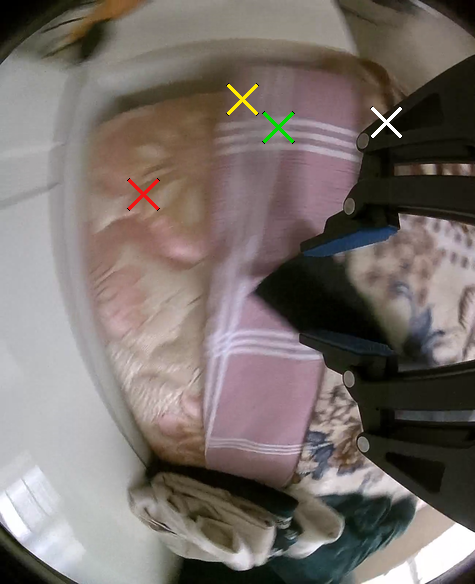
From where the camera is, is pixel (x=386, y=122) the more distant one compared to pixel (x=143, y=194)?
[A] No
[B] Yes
A

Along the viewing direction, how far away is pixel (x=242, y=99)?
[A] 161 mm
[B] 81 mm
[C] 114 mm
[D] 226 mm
C

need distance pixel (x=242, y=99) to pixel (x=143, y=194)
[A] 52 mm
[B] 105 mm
B

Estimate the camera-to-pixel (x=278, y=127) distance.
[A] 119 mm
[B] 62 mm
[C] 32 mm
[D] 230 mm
A

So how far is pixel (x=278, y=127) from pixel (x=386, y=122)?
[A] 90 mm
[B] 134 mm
A

